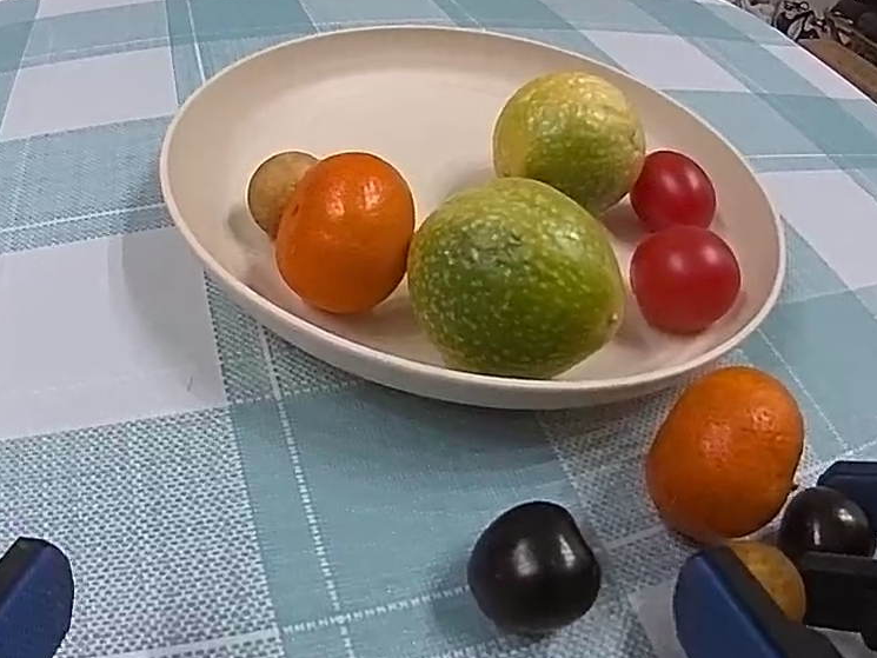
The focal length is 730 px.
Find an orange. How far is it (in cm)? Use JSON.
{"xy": [343, 238], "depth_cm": 17.2}
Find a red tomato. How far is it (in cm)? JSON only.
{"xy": [683, 276], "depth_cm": 18.5}
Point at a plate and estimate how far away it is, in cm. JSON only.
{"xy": [414, 95], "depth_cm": 28.1}
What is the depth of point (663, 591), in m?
0.15
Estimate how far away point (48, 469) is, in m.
0.16
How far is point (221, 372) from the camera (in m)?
0.19
